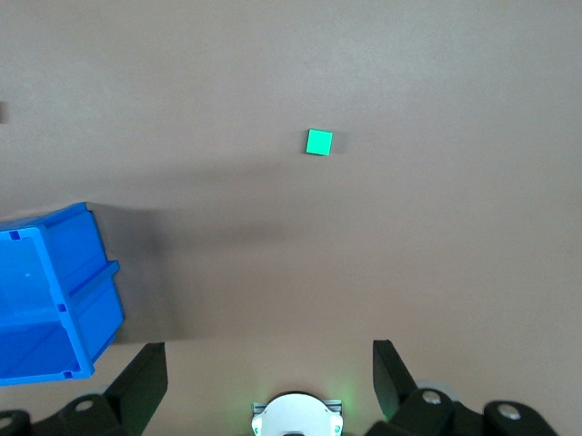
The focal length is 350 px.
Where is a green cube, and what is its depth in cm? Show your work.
Position in the image: (319, 143)
Endpoints: (305, 140), (331, 144)
Size in the image = sqrt((331 - 305)^2 + (144 - 140)^2) = 26 px
Actual size ≈ 4.0 cm
Distance = focal length * actual size / size in the image = 350 * 4.0 / 26 = 53.8 cm
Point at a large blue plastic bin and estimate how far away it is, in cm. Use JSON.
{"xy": [87, 273], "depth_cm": 58.1}
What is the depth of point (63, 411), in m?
0.101
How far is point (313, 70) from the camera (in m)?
0.533
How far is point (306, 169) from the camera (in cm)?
58.0
